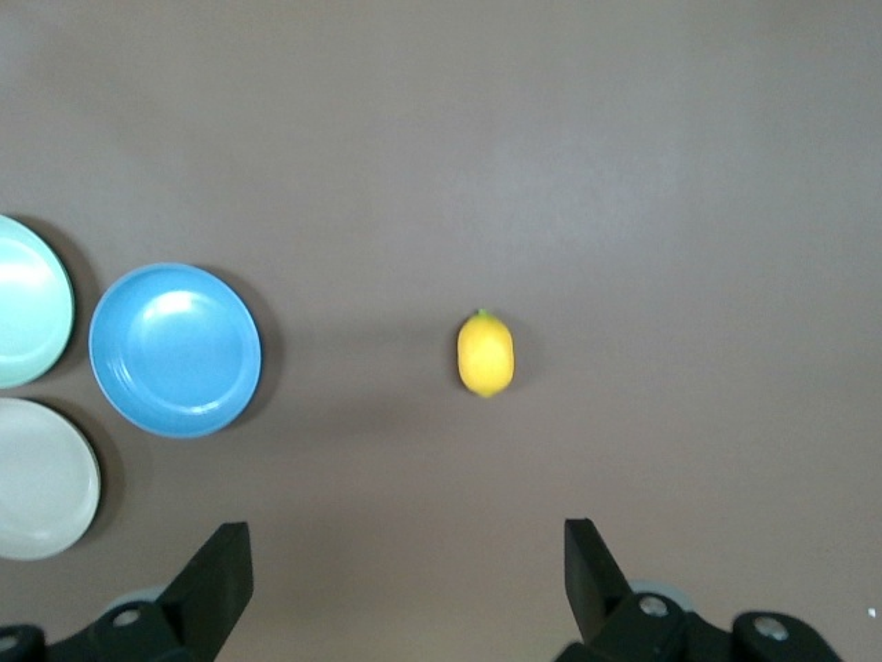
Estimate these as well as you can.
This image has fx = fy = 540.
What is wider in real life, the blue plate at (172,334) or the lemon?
The blue plate.

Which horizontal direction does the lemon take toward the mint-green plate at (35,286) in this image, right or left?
Left.

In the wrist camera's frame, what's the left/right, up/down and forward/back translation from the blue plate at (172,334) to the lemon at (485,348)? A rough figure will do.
353 mm to the right, 14 mm down, 71 mm back.

